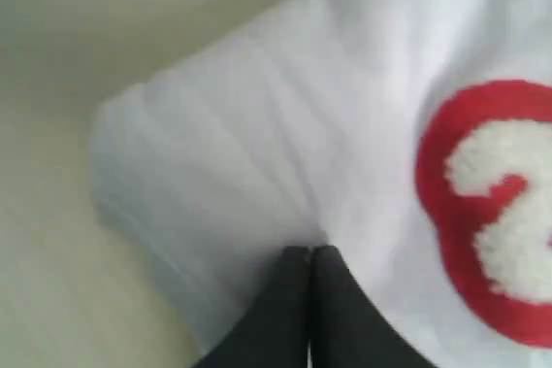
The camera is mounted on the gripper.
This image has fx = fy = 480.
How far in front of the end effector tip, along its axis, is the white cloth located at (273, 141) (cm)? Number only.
1.5
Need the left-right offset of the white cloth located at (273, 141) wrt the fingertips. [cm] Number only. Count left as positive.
0.9
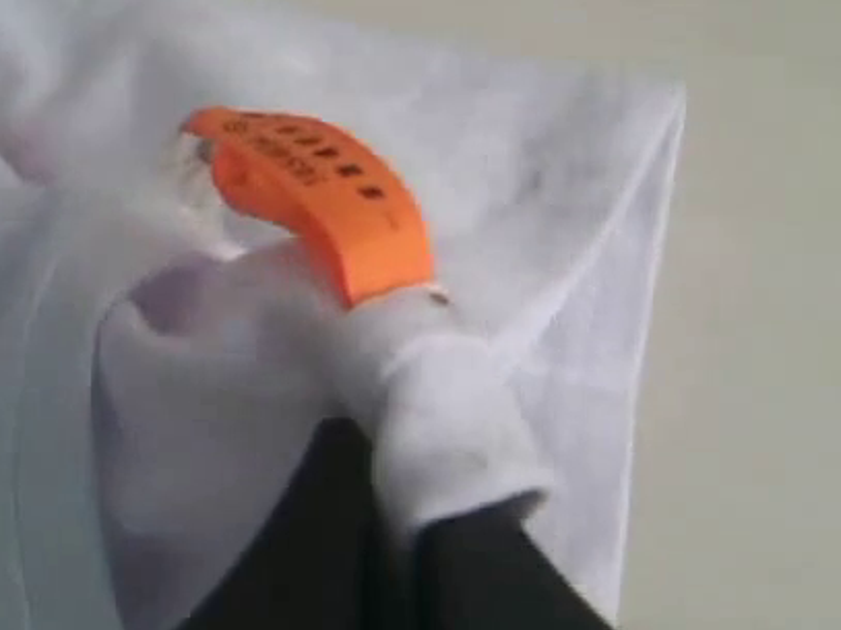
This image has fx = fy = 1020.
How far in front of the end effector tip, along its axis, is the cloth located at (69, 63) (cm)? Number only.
17.3
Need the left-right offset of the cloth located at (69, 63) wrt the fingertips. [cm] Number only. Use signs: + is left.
8.3
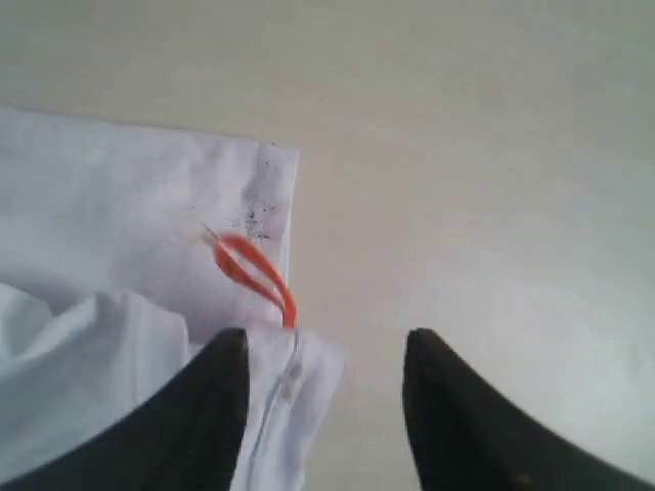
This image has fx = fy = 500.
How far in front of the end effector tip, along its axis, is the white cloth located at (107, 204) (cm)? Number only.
14.0
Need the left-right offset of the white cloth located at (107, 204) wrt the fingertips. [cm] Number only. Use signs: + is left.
10.6
